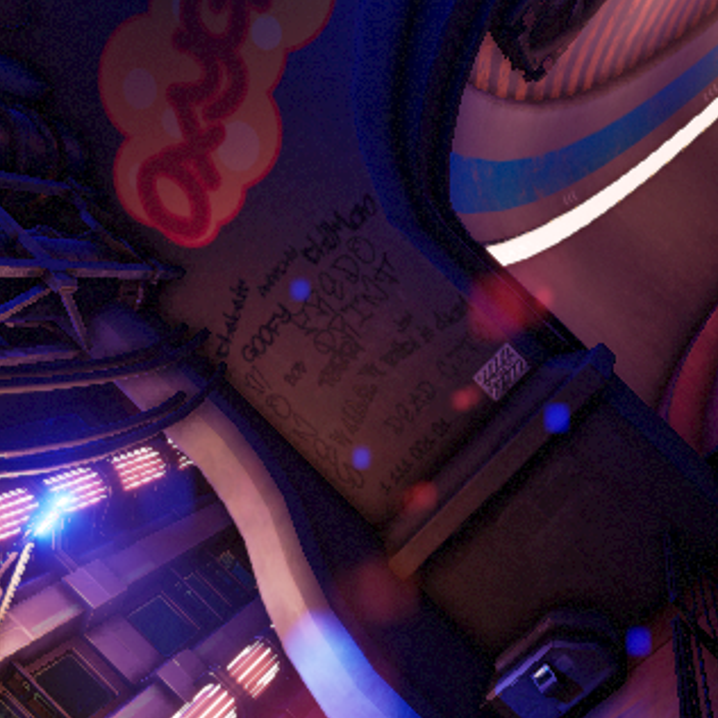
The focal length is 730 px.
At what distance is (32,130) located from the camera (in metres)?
14.4

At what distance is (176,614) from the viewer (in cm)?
1452

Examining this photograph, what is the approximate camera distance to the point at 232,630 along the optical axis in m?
14.1

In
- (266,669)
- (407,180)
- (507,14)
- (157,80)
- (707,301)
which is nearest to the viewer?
(266,669)

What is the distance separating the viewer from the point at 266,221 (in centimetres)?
1432

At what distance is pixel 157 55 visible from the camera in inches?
583

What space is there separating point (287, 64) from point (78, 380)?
6810mm

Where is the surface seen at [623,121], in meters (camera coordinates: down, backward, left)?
(-10.92, -34.16, -12.52)

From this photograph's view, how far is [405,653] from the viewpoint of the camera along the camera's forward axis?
1152 cm

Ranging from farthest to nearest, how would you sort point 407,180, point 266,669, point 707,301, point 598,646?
point 707,301 > point 407,180 > point 266,669 > point 598,646

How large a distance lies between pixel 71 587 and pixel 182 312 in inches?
221

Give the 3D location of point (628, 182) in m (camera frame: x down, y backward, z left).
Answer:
(-8.33, -34.86, -13.10)

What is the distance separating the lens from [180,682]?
40.0ft

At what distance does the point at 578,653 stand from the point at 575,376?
4465 millimetres

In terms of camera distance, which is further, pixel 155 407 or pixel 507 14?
pixel 507 14

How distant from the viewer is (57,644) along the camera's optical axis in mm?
12149

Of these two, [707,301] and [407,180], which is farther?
[707,301]

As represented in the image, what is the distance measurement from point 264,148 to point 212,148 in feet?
3.54

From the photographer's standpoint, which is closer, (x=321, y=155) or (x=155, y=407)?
(x=155, y=407)

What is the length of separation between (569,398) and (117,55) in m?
10.7

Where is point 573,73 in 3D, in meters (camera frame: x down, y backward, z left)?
(-10.72, -28.36, -8.35)

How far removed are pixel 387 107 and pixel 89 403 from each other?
9.51 m

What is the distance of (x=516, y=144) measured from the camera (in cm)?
2478
